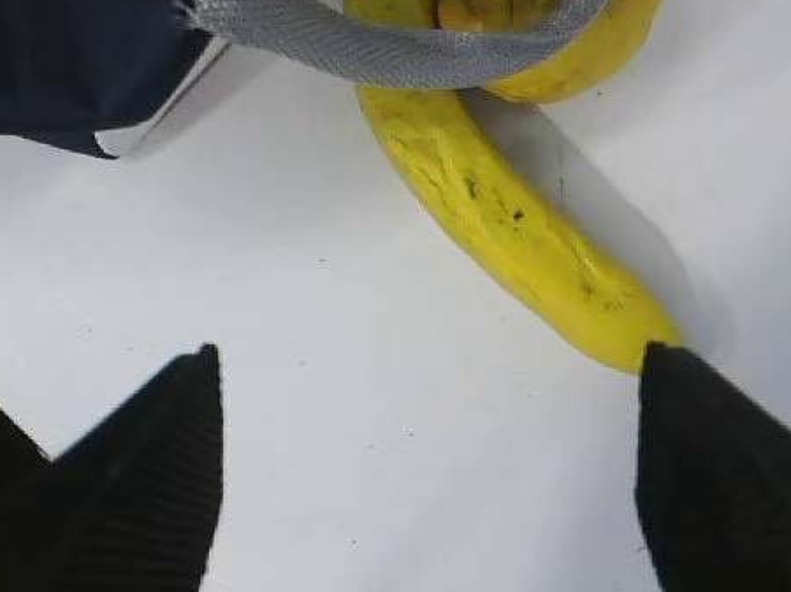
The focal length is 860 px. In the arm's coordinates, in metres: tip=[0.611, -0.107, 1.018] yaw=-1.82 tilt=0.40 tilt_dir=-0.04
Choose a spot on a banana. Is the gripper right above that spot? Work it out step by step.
Banana: at (508, 229)
Where the gripper would land: (460, 268)
Error right in the picture: about 0.017 m
Error up in the picture: about 0.017 m
Picture right, in the arm's axes = (cos(yaw), sin(yaw)) = (cos(-1.82), sin(-1.82)) = (-0.247, -0.969)
Picture up, in the arm's axes = (-sin(yaw), cos(yaw)) = (0.969, -0.247)
Move = error right * picture right + error up * picture up = 0.017 * (-0.247, -0.969) + 0.017 * (0.969, -0.247) = (0.012, -0.021) m
Goal = tip + move = (0.611, -0.107) + (0.012, -0.021) = (0.623, -0.128) m
Distance to move = sqrt(0.012^2 + (-0.021)^2) = 0.024 m
Lined up (within 0.02 m)? 0.024 >= 0.02, so no
